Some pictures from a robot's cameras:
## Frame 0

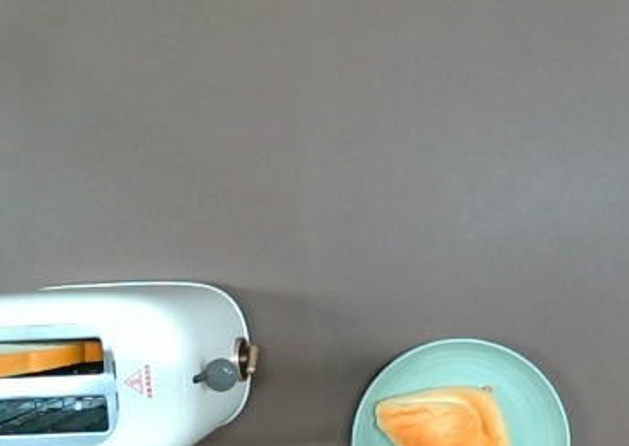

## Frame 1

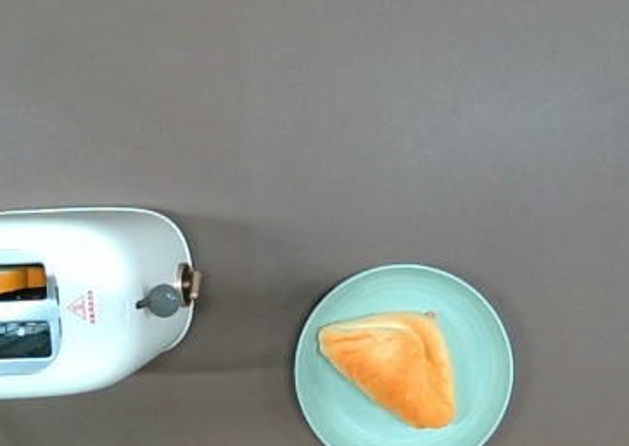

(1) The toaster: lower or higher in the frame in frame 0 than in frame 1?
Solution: lower
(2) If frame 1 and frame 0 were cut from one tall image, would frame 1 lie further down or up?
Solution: down
